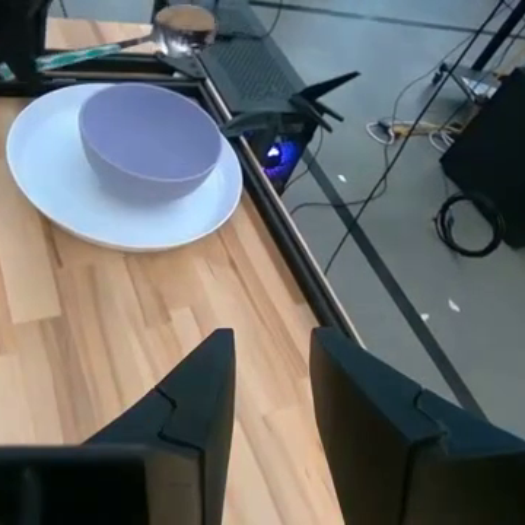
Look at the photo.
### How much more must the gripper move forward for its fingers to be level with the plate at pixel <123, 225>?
37.9 cm

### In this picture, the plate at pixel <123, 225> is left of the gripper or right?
Left

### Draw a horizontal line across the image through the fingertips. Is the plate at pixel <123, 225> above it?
Yes

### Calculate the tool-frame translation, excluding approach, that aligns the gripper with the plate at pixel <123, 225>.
Left: 12.7 cm, then down: 7.7 cm

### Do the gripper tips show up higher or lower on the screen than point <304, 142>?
Lower

